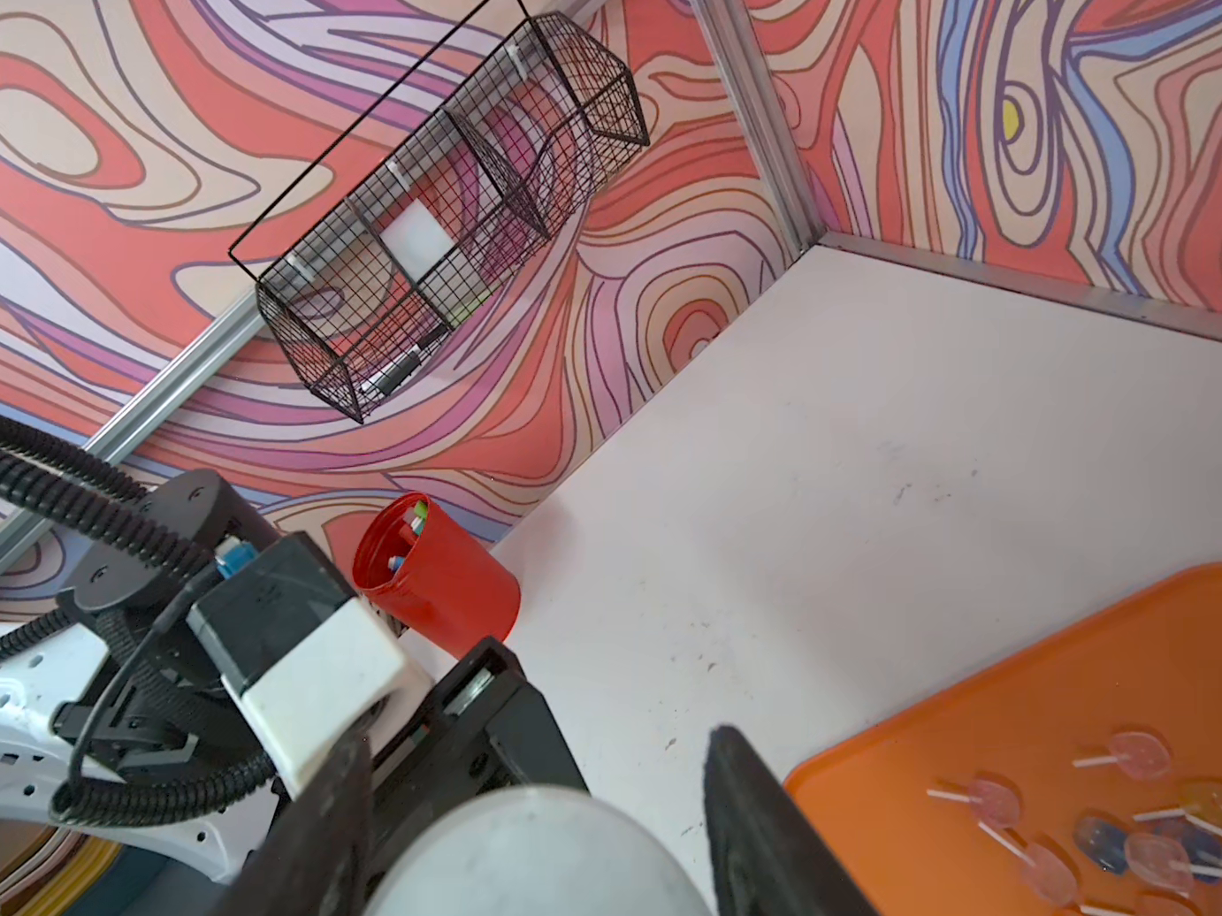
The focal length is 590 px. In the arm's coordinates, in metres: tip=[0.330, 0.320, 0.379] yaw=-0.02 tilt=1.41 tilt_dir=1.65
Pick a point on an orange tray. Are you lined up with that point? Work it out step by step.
Orange tray: at (1149, 663)
Spot straight below the gripper: (551, 765)
Offset right in the image: about 0.183 m
Offset up in the image: about 0.149 m
Image right, in the arm's axes = (cos(yaw), sin(yaw)) = (cos(-0.02), sin(-0.02)) = (1.000, -0.020)
Image up, in the arm's axes = (-sin(yaw), cos(yaw)) = (0.020, 1.000)
Move = offset right * image right + offset up * image up = 0.183 * (1.000, -0.020) + 0.149 * (0.020, 1.000) = (0.186, 0.145) m
New position = tip + move = (0.330, 0.320) + (0.186, 0.145) = (0.516, 0.465) m
Distance to move = sqrt(0.186^2 + 0.145^2) = 0.236 m
Lined up (within 0.02 m)? 0.236 >= 0.02, so no
